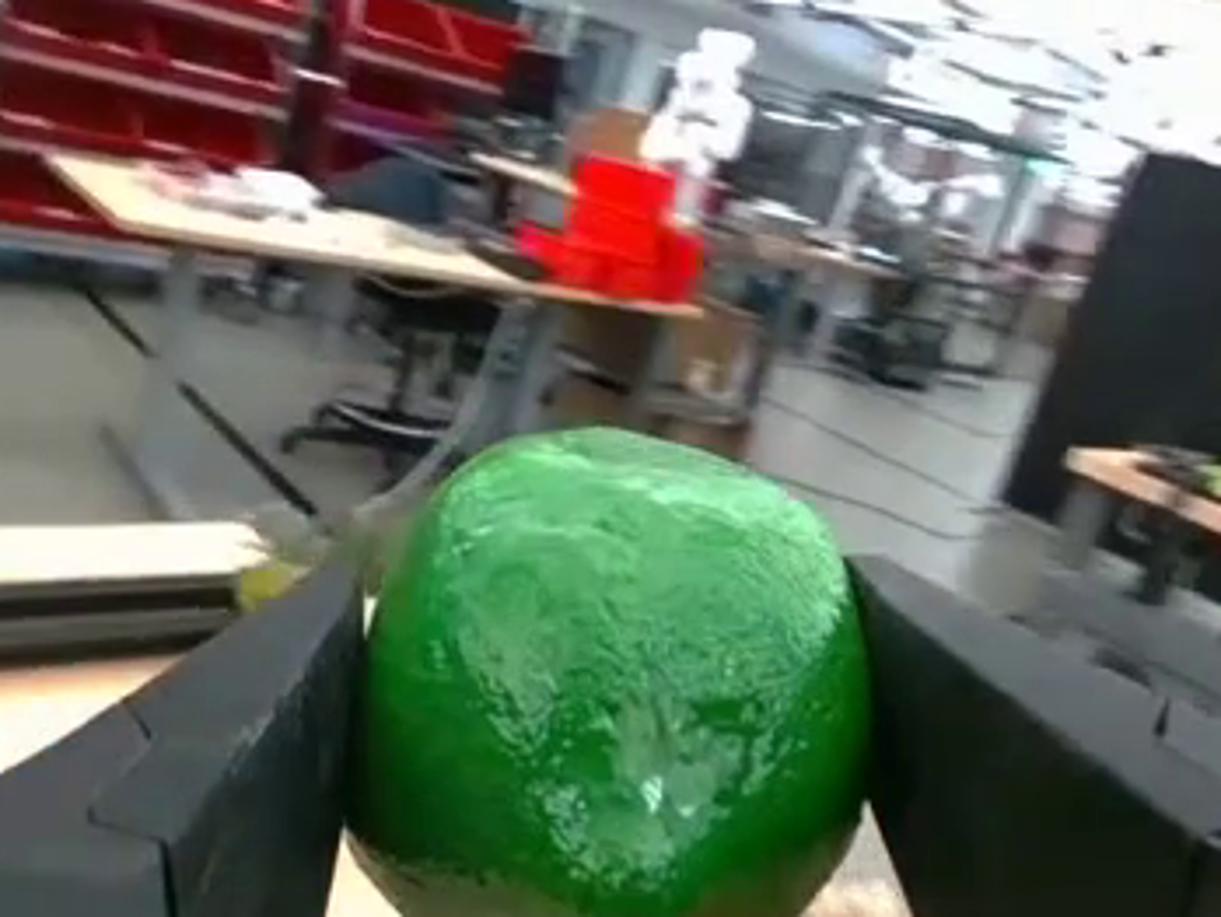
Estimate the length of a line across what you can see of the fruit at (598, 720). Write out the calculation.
Actual size ≈ 4.0 cm
Edges: (365, 698), (867, 746)
Size in pixels = √((867 - 365)² + (746 - 698)²) = 504 px
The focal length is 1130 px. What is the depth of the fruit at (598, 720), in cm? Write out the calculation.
Depth = focal length × actual size / size in pixels = 1130 × 4.0 / 504 = 9.0 cm
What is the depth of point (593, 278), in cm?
300.7
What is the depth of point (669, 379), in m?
3.547
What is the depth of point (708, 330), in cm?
360.2
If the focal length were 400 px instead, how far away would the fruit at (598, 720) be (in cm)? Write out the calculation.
Depth = focal length × actual size / size in pixels = 400 × 4.0 / 504 = 3.2 cm
